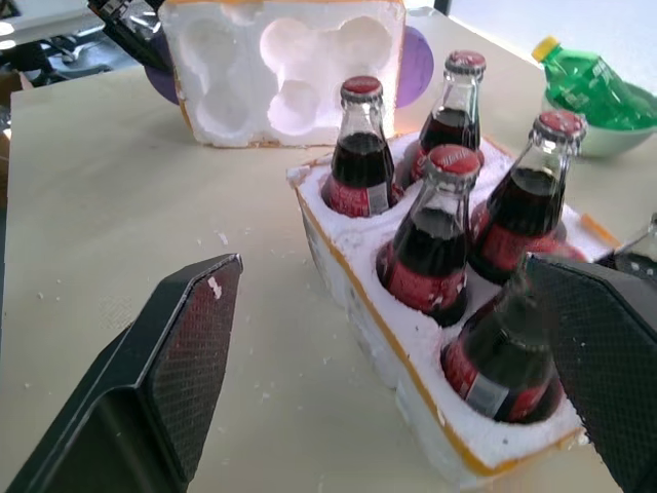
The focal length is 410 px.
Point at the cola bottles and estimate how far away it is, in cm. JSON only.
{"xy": [427, 253], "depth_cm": 21.9}
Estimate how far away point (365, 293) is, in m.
0.245
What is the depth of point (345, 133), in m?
0.276
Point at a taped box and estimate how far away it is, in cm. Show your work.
Pixel: (282, 68)
Edge pixels: (176, 73), (398, 73)
Span in the image = 398 - 176 = 222 px
Real span ≈ 24.8 cm
Depth = focal length * real span / span in the image = 410 * 24.8 / 222 = 45.8 cm
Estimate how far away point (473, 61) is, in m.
0.287
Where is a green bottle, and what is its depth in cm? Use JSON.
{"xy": [590, 82], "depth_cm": 47.3}
